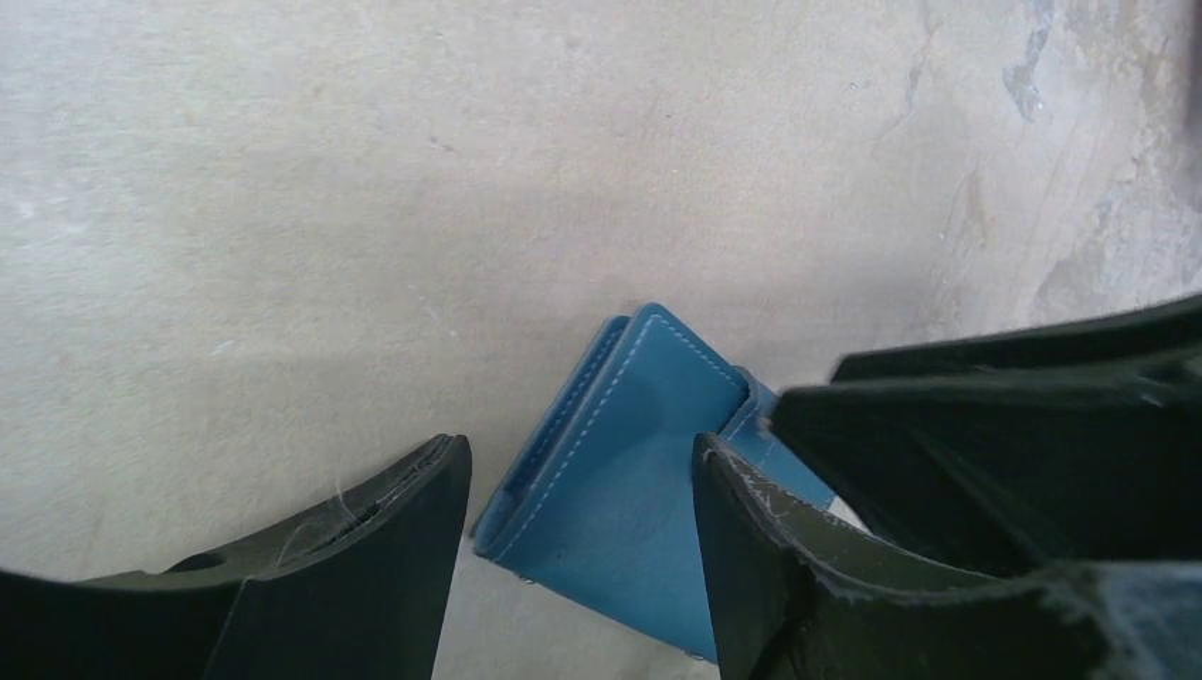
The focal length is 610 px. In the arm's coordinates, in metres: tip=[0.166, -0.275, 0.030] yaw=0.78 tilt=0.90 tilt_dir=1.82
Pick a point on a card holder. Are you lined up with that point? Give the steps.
Card holder: at (586, 524)
Where the gripper would land, going straight down: (567, 444)
Gap right in the picture ≈ 0.006 m
Gap up in the picture ≈ -0.023 m
Picture right, in the arm's axes = (cos(yaw), sin(yaw)) = (cos(0.78), sin(0.78)) = (0.711, 0.703)
Picture up, in the arm's axes = (-sin(yaw), cos(yaw)) = (-0.703, 0.711)
Move = gap right × picture right + gap up × picture up = 0.006 × (0.711, 0.703) + (-0.023) × (-0.703, 0.711) = (0.020, -0.012) m
Goal = tip + move = (0.166, -0.275) + (0.020, -0.012) = (0.186, -0.287) m
Length of the move = √(0.020² + (-0.012)²) = 0.023 m
Lined up (within 0.02 m)? 0.023 ≥ 0.02, so no
